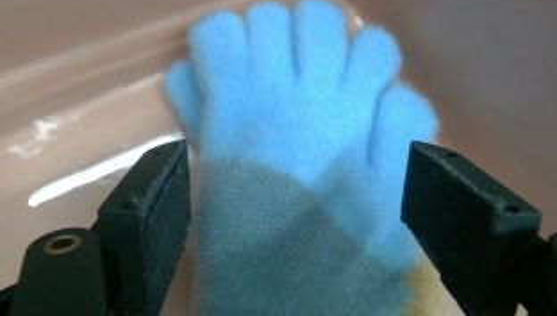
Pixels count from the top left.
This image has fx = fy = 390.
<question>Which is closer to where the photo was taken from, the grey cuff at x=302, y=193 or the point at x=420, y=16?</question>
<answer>the grey cuff at x=302, y=193</answer>
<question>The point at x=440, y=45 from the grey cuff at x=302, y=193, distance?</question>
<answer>7.7 cm</answer>
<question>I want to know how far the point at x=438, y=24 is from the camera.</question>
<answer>13.6 cm</answer>
